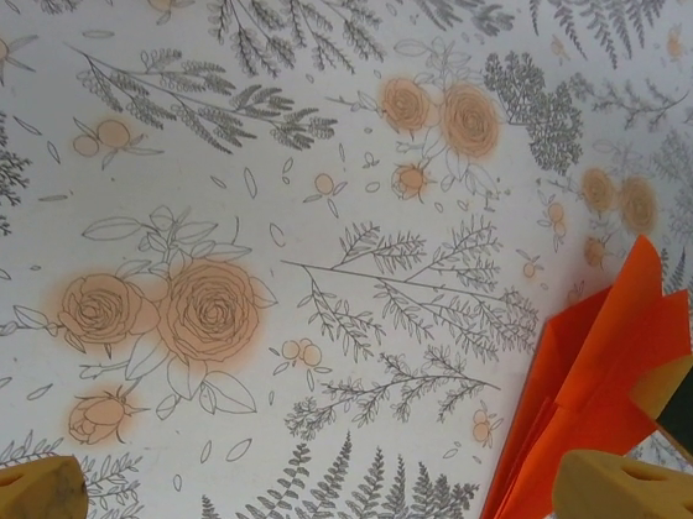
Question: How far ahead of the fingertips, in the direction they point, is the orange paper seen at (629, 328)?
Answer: 17.0 cm ahead.

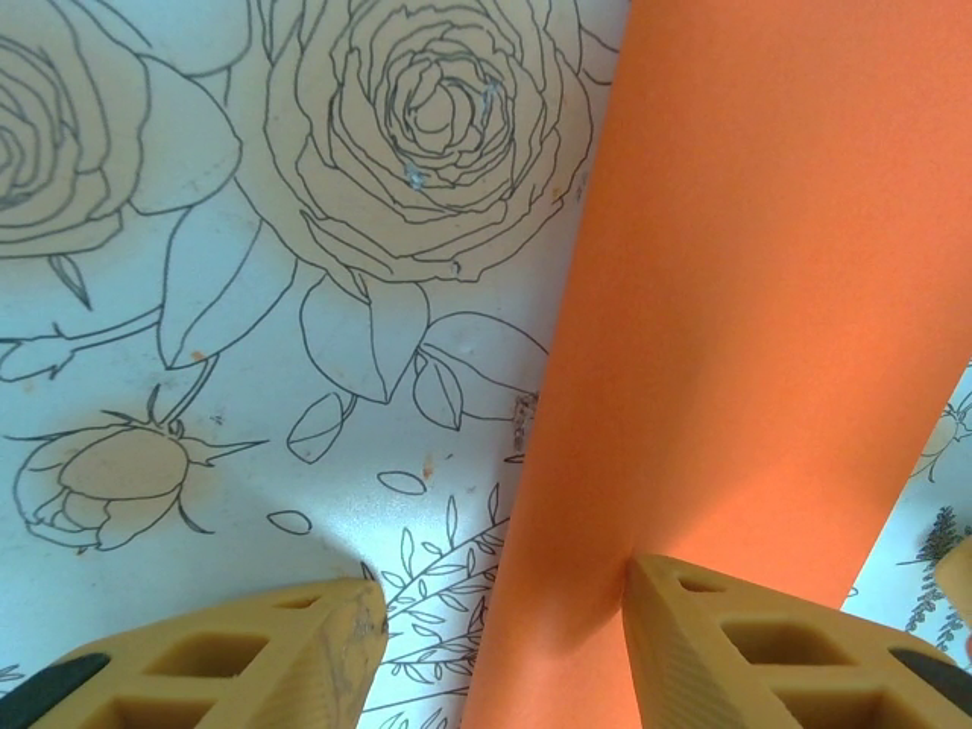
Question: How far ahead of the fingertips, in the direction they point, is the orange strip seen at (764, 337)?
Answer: 1.4 cm ahead.

